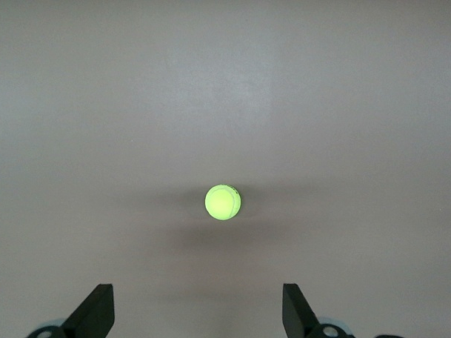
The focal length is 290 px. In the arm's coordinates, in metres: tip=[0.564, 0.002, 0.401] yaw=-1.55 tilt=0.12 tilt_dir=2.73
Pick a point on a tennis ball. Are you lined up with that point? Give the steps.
Tennis ball: pixel (223, 201)
Going straight down, the gripper lands at: (222, 172)
Gap right in the image ≈ 0.003 m
Gap up in the image ≈ -0.037 m
Image right, in the arm's axes = (cos(yaw), sin(yaw)) = (cos(-1.55), sin(-1.55)) = (0.021, -1.000)
Image up, in the arm's axes = (-sin(yaw), cos(yaw)) = (1.000, 0.021)
Move = gap right × image right + gap up × image up = 0.003 × (0.021, -1.000) + (-0.037) × (1.000, 0.021) = (-0.037, -0.004) m
New position = tip + move = (0.564, 0.002) + (-0.037, -0.004) = (0.527, -0.002) m
Distance to move = √((-0.037)² + (-0.004)²) = 0.037 m
Lined up (within 0.02 m)? 0.037 ≥ 0.02, so no
